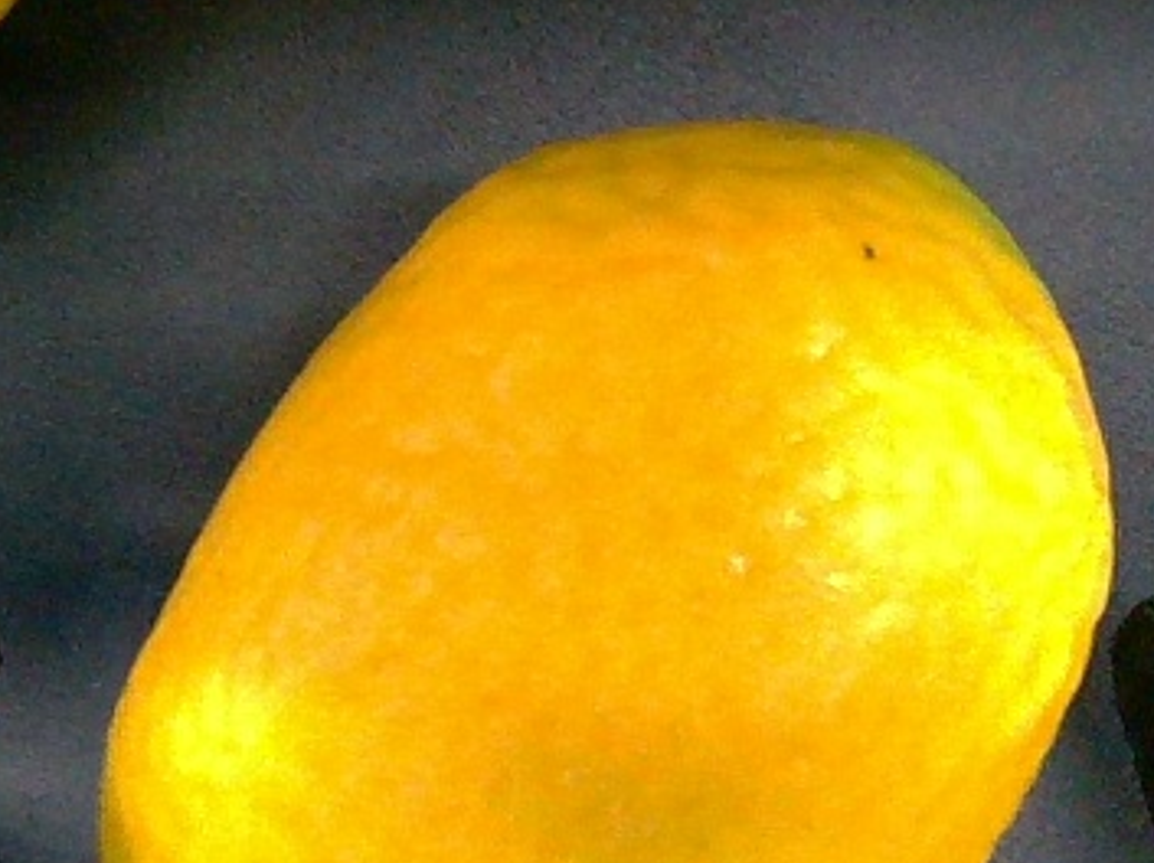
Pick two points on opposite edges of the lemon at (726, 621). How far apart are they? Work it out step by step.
True size: about 5.8 cm
Opposite edges: (161, 621), (1096, 621)
Size in the image = 1096 - 161 = 935 px
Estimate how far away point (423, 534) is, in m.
0.071
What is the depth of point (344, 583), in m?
0.072
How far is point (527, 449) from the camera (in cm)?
7.1
